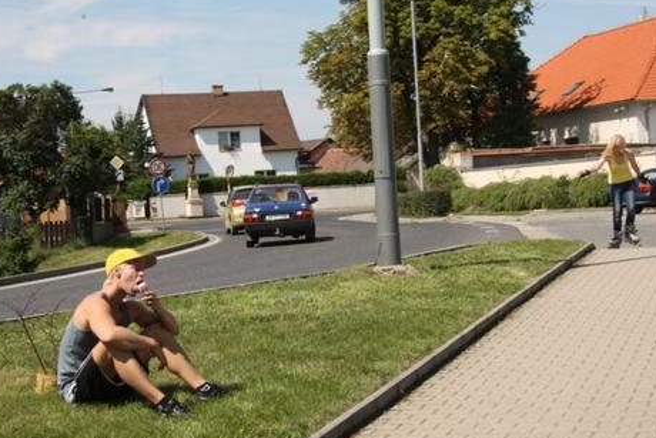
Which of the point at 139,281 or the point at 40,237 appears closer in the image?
the point at 139,281

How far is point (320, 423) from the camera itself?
673cm

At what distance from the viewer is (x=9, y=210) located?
36.0 m

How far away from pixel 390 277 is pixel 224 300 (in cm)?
232

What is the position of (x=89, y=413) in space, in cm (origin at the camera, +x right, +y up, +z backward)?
(-150, -122, -699)

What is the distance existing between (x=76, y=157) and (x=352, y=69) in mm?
25612

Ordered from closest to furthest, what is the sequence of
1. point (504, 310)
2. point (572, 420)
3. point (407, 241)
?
point (572, 420) < point (504, 310) < point (407, 241)

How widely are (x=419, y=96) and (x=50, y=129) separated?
77.1 feet

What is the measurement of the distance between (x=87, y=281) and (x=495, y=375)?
13.4 m

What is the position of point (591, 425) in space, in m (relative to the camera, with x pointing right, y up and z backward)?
(1.60, -1.25, -6.71)

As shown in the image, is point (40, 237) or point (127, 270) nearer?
point (127, 270)

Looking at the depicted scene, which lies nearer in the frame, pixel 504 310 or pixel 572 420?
pixel 572 420

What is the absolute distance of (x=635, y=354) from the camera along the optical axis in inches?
360

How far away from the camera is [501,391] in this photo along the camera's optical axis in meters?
7.90

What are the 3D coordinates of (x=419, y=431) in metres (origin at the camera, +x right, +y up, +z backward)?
(0.57, -1.31, -6.82)

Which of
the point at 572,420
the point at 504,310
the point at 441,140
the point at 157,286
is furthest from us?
the point at 441,140

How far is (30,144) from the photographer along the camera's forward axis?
120ft

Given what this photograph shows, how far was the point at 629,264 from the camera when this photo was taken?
15.9 meters

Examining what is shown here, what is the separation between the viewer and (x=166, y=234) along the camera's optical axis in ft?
121

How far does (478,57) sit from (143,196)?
23.9 m

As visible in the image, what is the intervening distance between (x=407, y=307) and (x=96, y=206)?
29.9 m

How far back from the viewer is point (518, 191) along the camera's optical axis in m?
43.6

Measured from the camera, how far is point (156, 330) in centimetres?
734
